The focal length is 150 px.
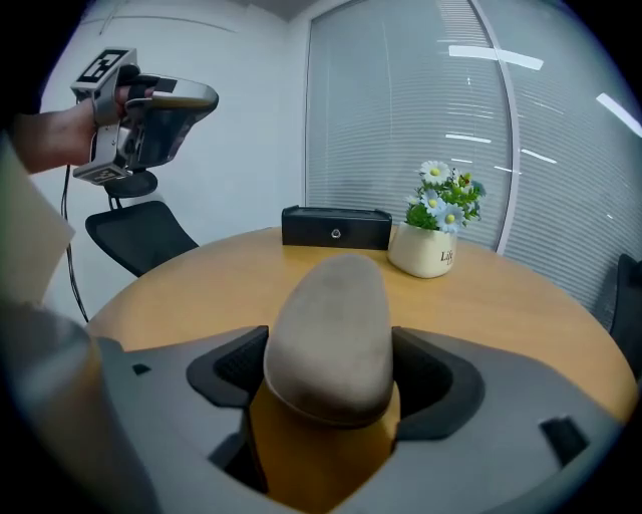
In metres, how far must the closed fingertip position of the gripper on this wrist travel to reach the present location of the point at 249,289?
0.117

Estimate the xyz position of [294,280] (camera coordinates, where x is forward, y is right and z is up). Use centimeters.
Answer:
(20.8, -4.2, -3.6)

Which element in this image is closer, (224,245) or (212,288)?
(212,288)

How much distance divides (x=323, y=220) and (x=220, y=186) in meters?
0.822

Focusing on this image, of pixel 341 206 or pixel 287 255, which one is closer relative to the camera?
pixel 287 255

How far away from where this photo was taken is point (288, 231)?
337 mm

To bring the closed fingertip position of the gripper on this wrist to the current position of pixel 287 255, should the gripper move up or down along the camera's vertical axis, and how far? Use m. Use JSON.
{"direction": "up", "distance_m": 0.051}

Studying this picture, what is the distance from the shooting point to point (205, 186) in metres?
0.695

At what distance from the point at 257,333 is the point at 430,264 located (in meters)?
0.240

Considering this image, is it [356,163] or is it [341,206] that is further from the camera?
[341,206]

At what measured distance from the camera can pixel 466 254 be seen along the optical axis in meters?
0.336

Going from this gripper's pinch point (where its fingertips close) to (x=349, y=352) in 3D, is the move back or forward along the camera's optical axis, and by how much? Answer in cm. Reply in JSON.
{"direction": "back", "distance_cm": 4.3}

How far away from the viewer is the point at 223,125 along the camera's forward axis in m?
0.635

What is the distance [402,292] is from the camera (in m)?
0.188

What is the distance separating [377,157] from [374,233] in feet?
1.828

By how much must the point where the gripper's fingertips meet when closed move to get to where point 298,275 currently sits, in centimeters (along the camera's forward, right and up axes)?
(11.5, -3.2, 2.2)

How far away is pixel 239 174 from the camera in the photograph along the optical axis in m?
0.808

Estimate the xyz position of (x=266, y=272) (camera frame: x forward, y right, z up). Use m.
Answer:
(0.227, -0.091, -0.028)

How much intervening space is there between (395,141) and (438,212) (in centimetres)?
65.5

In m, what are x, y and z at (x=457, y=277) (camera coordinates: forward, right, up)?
(0.222, 0.240, -0.042)

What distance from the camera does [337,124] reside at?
70.7 centimetres

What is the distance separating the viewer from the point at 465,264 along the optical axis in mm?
272

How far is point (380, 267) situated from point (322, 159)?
85.1cm

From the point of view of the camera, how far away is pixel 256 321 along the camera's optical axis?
5.23 inches

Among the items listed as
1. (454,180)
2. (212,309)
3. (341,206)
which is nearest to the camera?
(212,309)

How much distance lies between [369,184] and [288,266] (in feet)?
2.199

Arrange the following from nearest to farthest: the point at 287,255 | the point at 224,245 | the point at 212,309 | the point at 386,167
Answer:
the point at 212,309 → the point at 287,255 → the point at 224,245 → the point at 386,167
